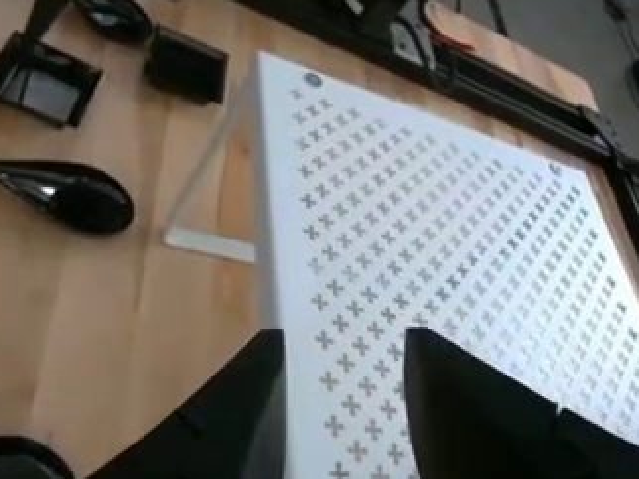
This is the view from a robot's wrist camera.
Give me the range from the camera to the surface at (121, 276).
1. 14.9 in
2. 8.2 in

1

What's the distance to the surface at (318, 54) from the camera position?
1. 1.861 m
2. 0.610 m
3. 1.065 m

2

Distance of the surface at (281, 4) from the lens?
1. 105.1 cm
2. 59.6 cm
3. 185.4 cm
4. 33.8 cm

2

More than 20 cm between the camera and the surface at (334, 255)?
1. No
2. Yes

2

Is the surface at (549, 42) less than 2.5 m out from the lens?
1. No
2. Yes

1

